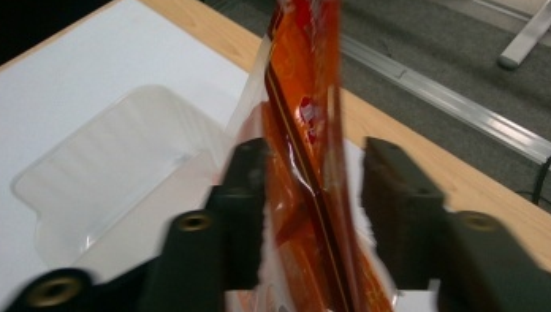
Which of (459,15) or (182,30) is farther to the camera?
(459,15)

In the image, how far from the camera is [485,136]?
1.085 metres

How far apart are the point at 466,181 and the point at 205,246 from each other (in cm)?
32.6

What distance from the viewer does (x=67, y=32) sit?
46.4 cm

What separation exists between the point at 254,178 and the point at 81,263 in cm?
20.6

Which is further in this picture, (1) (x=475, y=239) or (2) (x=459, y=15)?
(2) (x=459, y=15)

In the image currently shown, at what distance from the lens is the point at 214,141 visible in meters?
0.269

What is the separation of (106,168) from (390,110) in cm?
104.4

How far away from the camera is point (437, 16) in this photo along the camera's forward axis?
53.93 inches

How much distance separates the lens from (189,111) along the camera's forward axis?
26.6 centimetres

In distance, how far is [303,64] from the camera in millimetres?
120

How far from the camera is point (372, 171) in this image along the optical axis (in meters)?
0.090

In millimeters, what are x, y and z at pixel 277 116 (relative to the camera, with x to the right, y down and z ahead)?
(1, -15, 132)

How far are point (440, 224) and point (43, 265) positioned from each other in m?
0.335

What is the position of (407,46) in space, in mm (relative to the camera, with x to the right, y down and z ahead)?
(513, -423, 1303)

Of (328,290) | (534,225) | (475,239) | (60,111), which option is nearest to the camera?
(475,239)

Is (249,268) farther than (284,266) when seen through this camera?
No

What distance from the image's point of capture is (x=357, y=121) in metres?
0.370

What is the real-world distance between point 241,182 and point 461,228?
4.8cm

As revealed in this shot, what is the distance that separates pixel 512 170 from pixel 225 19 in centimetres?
99.0

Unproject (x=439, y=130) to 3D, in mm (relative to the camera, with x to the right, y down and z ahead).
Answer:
(540, -84, 1112)

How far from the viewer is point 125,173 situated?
0.305 meters

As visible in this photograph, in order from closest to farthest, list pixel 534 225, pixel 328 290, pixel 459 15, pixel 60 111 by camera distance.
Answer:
pixel 328 290 → pixel 534 225 → pixel 60 111 → pixel 459 15
